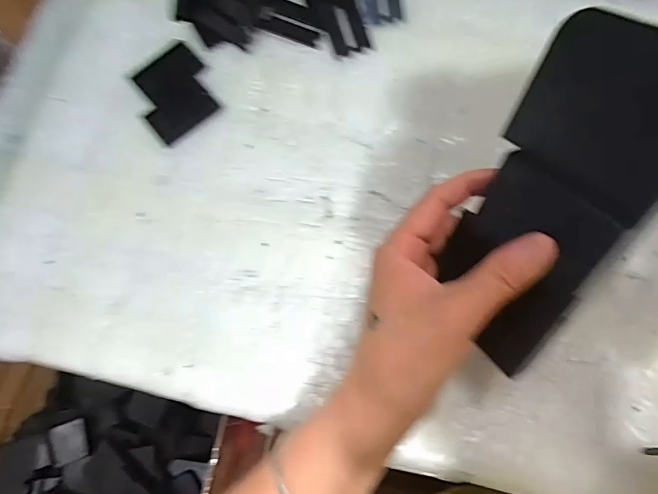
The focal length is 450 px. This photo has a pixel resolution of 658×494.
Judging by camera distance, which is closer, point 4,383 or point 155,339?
point 155,339

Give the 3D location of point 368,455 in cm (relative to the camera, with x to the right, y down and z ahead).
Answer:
(2.0, 10.3, 21.6)

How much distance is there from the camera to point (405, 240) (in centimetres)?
22.2

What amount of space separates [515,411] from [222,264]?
229 millimetres

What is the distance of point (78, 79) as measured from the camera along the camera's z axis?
1.287ft

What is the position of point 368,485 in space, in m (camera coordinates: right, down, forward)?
(0.022, 0.127, 0.234)

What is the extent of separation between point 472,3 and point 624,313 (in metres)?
0.278

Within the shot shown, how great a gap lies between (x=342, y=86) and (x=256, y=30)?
0.086 meters

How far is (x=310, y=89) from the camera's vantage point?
1.227 feet

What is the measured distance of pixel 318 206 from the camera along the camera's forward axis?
13.51 inches

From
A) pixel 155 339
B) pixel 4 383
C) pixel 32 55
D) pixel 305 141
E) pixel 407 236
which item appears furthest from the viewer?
pixel 4 383

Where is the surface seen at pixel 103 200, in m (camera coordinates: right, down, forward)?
(-0.167, -0.034, 0.360)

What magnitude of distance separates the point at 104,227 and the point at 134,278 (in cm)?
4.7

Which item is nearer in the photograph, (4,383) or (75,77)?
(75,77)

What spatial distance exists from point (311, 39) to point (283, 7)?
36 mm

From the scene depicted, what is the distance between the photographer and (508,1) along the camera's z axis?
37.4 cm

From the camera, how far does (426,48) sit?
37.4 cm

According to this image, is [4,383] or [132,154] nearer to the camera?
[132,154]

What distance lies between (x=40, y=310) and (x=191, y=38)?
24.2 cm

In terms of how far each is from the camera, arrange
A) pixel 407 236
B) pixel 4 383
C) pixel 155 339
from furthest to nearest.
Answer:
1. pixel 4 383
2. pixel 155 339
3. pixel 407 236

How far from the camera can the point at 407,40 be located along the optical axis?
1.238 ft

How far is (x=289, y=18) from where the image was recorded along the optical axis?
15.22 inches

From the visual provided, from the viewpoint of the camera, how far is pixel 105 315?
0.332m
